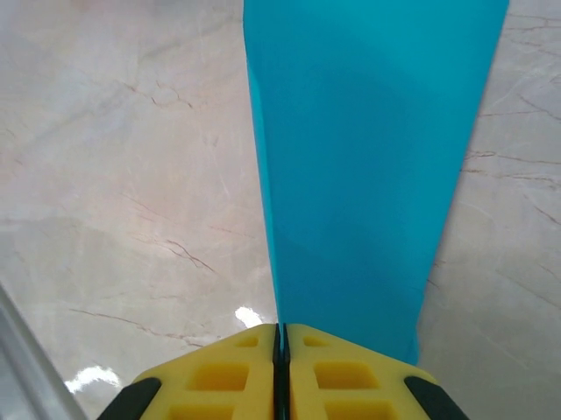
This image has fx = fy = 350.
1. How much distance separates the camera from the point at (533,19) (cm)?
That's 10.3 cm.
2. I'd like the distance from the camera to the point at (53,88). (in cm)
The depth is 24.3 cm.
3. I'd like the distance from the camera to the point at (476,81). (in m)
Roughly 0.106 m from the viewpoint.
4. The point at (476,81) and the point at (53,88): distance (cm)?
My estimate is 26.4 cm.
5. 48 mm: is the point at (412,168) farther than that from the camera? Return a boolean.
true
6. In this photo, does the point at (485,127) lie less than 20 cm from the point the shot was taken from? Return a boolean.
true
